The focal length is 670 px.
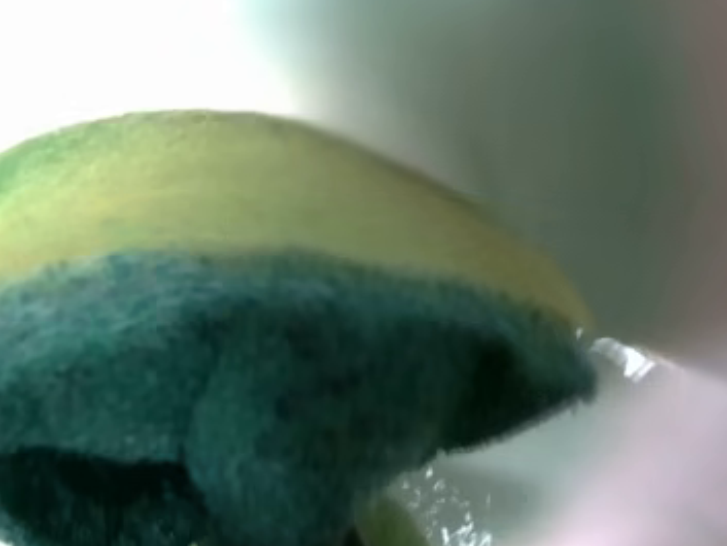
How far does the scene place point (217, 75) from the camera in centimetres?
7.3

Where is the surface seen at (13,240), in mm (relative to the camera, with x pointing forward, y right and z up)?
(72, -40, 4)

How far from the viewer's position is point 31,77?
69 millimetres

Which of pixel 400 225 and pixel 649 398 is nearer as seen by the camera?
pixel 400 225

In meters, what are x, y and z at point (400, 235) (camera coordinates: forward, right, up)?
(0.082, 0.004, 0.004)

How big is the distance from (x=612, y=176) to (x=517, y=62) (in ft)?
0.070

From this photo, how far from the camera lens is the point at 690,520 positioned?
14.1cm

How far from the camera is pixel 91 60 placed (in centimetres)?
7.0

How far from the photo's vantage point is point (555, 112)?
83mm

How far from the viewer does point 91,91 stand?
71 millimetres

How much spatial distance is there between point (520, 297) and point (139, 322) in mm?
50

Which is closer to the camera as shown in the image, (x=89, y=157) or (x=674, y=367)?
(x=89, y=157)

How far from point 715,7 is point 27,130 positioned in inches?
3.15

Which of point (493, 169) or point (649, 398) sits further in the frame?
point (649, 398)

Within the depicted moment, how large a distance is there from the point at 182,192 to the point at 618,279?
6.3 cm

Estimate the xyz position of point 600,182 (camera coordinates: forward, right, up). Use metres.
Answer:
(0.090, 0.030, 0.012)

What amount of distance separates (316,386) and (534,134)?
4.0cm

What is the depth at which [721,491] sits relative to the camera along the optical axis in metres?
0.139

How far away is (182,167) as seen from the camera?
0.075 m

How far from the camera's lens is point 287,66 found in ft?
0.241

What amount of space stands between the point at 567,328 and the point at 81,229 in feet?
0.226
